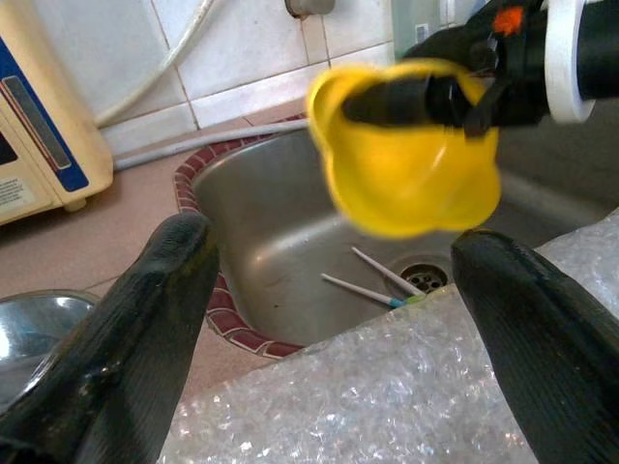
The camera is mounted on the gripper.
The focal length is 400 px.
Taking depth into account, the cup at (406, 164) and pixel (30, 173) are 28 cm apart.
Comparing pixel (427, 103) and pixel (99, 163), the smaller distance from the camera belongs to pixel (427, 103).
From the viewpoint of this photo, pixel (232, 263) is 41 cm away.
